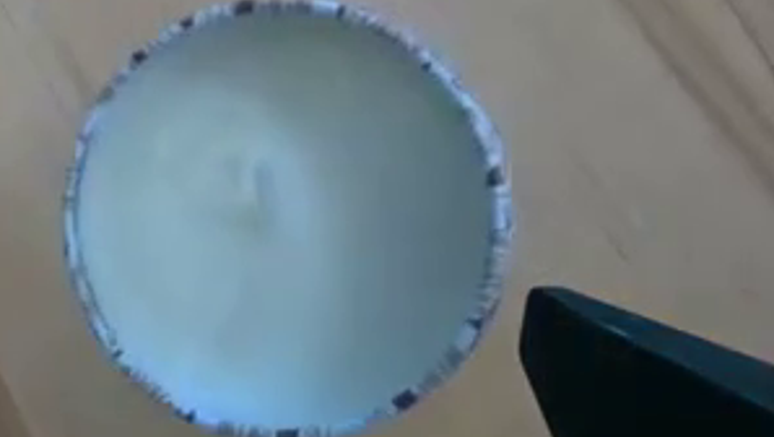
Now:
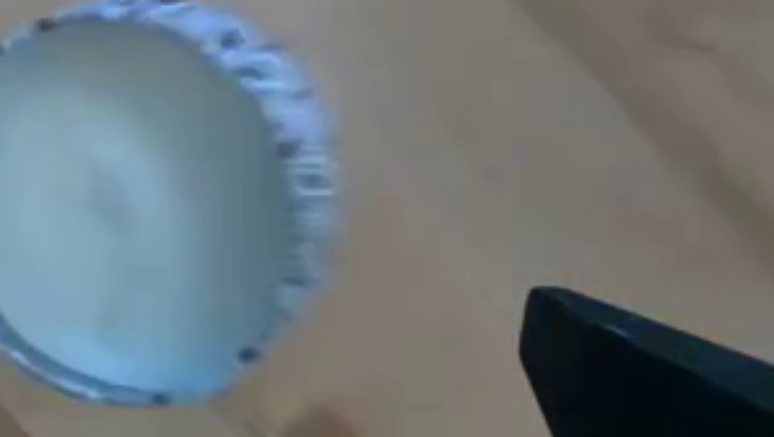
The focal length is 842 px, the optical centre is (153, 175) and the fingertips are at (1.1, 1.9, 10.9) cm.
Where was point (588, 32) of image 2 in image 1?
[751, 121]
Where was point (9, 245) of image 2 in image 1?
[130, 243]
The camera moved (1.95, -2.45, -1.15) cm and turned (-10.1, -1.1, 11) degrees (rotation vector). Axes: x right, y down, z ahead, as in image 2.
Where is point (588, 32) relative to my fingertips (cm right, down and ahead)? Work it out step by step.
In image 1: (751, 121)
Lens distortion: small
With the camera's turn undone = (751, 121) rotated by (10.1, 1.1, -11) degrees = (763, -155)
Disparity in y = -155 - 32 = -187 px
Pixels from centre = -155 - 175 = -330 px
Depth = (focal length × move down - pixels from centre × move ahead) / disparity = (842 × (-2.45) - (-330) × (-1.15)) / (-187) = (-2062.9 - 379.5) / (-187) = -2442.4 / (-187) = 13.1 cm
Right of the camera = (x - centre x) × depth / focal length = (588 - 153) × 13.1 / 842 = 6.8 cm
Down from the camera = (y - centre y) × depth / focal length = (32 - 175) × 13.1 / 842 = -2.2 cm
Offset = (right, down, depth) - fingertips = (6.8, -2.2, 13.1) - (1.1, 1.9, 10.9) = (5.7, -4.1, 2.2) cm
Between the fingers? no
